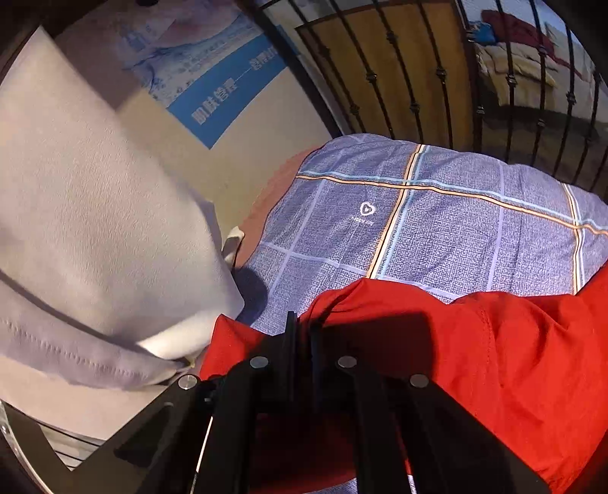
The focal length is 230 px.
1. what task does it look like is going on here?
It looks like the gripper is handling a red cloth on the bed, maybe to fold or tidy it.
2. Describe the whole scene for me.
A black gripper is at a red piece of fabric lying on blue plaid bedding. A pale cloth or cushion-like item is at the left, with a blue and white printed poster behind it. Dark metal bars run along the top right, with more bedding or fabric visible beyond them.
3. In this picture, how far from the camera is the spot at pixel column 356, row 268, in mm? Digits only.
342
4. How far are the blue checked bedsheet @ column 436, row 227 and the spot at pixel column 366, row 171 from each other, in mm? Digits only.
180
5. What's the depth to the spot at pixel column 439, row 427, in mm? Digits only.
41
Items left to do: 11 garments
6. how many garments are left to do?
There are 11 garments left to do.
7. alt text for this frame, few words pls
Gripper over red cloth on a bed
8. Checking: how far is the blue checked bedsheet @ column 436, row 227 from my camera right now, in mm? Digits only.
307
